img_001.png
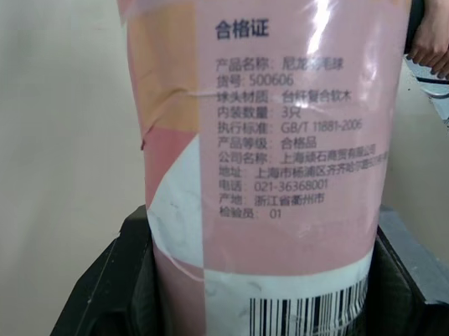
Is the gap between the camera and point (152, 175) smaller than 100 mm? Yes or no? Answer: yes
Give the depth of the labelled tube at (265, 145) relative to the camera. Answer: 55 mm
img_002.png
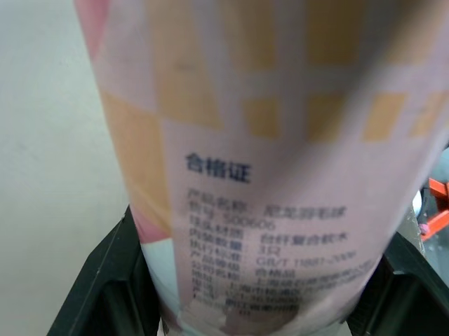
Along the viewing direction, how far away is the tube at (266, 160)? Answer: 45 mm
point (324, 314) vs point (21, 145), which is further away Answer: point (21, 145)
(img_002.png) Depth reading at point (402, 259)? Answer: 61 mm
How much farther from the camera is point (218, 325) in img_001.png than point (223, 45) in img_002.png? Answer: 20 mm
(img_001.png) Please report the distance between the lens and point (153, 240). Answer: 67 mm
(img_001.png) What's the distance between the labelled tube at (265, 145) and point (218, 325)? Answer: 34 mm
